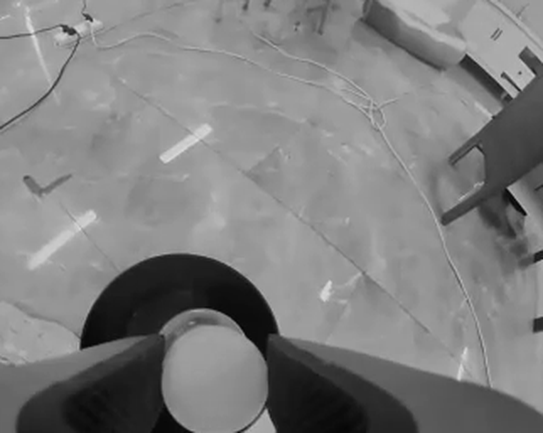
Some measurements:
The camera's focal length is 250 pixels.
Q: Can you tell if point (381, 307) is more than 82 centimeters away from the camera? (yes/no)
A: No.
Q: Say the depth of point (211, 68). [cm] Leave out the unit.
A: 85.2
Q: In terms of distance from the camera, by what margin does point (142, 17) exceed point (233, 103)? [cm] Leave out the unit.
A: 13.3
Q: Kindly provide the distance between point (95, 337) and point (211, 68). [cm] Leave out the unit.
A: 94.1
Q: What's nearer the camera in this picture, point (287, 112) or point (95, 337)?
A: point (95, 337)
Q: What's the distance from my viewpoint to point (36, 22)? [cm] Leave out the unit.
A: 71.9
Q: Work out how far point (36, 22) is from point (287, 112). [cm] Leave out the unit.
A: 133.3
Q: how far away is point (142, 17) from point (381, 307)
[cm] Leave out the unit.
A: 150.6
